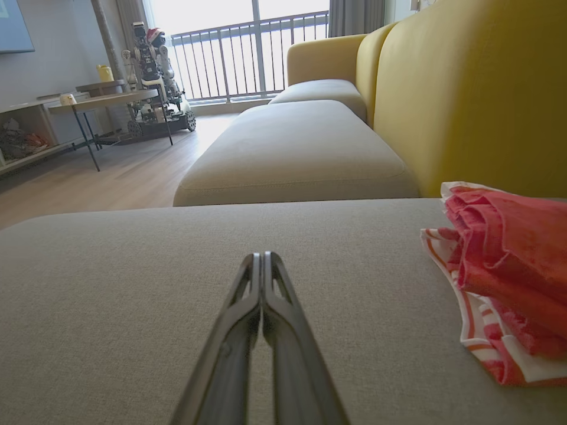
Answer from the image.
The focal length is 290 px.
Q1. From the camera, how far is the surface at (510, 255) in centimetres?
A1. 17.8 cm.

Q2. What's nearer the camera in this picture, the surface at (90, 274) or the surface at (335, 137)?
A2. The surface at (90, 274).

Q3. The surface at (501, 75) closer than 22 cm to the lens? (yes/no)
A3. No.

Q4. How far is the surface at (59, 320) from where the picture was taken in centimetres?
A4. 25.3 cm.

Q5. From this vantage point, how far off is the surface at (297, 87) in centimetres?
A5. 200.8 cm.

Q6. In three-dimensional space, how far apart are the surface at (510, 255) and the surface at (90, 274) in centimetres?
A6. 37.5 cm.

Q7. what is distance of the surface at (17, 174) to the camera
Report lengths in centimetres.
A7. 193.8 cm.

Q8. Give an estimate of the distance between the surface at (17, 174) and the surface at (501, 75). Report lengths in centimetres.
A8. 272.9 cm.

